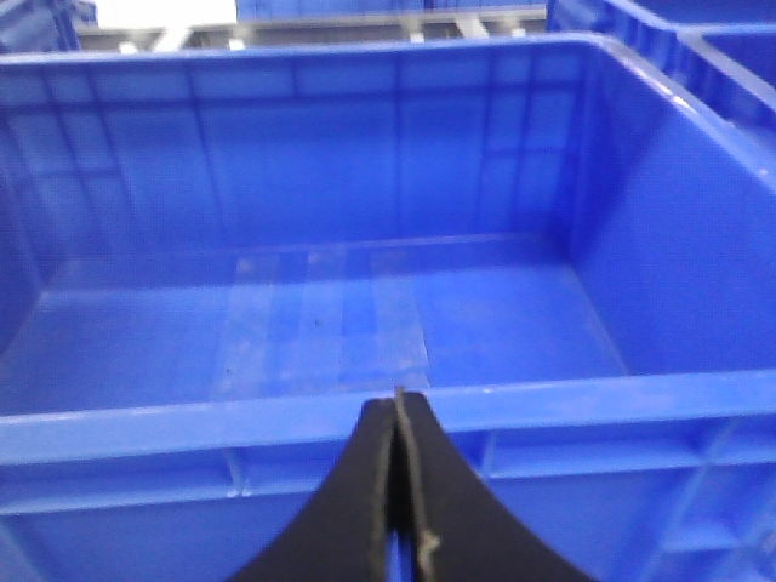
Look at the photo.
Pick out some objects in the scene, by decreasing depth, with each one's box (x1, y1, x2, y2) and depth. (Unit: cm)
blue plastic bin: [0, 0, 79, 53], 51.5 cm
blue plastic bin: [0, 34, 776, 582], 44.6 cm

